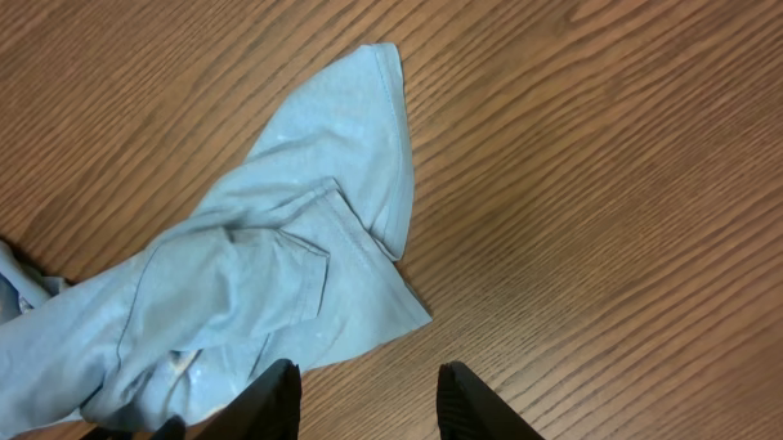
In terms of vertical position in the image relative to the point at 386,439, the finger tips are further up.
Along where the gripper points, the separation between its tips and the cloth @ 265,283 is 141 millimeters.
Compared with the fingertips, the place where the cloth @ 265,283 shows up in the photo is higher.
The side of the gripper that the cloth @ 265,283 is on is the left.
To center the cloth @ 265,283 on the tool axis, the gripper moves 61 millimeters left and 61 millimeters down.
